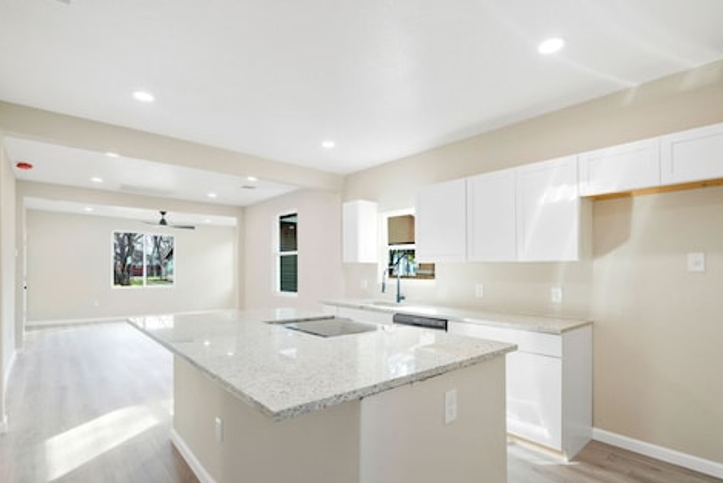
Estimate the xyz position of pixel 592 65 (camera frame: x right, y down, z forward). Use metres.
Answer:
(1.46, -1.09, 2.50)

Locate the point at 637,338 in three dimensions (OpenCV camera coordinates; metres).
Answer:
(1.93, 0.68, 2.65)

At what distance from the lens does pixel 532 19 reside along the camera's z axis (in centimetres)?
206

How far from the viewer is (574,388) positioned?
2621mm

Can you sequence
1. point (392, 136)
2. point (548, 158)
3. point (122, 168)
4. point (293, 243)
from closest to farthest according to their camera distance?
point (548, 158) < point (392, 136) < point (122, 168) < point (293, 243)

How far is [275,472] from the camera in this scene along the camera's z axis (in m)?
1.63

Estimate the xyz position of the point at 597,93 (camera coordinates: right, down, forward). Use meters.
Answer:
(1.72, -1.06, 2.88)

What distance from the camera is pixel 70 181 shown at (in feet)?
20.4

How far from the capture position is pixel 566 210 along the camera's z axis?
9.25ft

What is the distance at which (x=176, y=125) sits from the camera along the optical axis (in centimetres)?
364

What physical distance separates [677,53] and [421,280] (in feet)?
9.04

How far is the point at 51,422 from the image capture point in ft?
10.5

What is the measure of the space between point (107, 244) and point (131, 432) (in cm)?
720

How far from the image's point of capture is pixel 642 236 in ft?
8.78

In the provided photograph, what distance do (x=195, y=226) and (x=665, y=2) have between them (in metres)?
9.77

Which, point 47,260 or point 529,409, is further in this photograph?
point 47,260

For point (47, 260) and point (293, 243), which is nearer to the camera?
point (293, 243)

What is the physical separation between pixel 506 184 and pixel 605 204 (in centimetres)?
72

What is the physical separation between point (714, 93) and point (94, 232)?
1017cm

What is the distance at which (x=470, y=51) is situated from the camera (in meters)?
2.37

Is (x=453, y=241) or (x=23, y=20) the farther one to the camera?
(x=453, y=241)

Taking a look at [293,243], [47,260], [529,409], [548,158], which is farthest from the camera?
[47,260]

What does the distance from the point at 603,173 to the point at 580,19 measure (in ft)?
3.40
